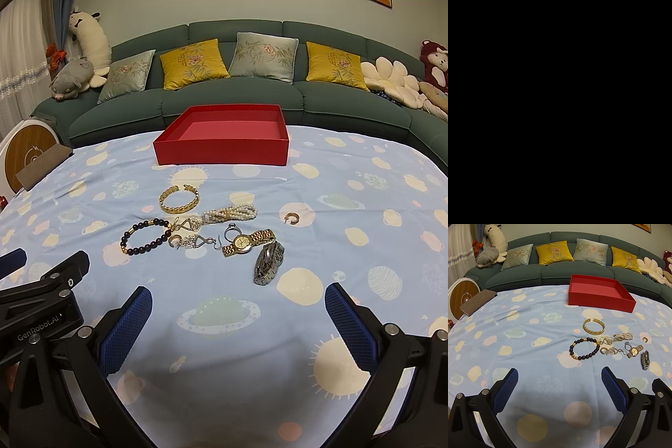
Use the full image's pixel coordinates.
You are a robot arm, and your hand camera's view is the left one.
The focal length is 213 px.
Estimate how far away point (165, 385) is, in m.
0.13
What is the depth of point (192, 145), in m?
0.34
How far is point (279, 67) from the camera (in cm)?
102.9
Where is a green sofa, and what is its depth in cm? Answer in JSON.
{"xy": [236, 93], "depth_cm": 89.4}
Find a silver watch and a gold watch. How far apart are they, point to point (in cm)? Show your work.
Silver watch: at (268, 263), depth ≈ 20.9 cm
Gold watch: at (248, 242), depth ≈ 23.5 cm
Gap across the image ≈ 2.6 cm
Depth gap = 23.5 − 20.9 = 2.6 cm
Straight-line distance = √(gap across the image² + depth gap²) = √(2.6² + 2.6²) = 3.7 cm
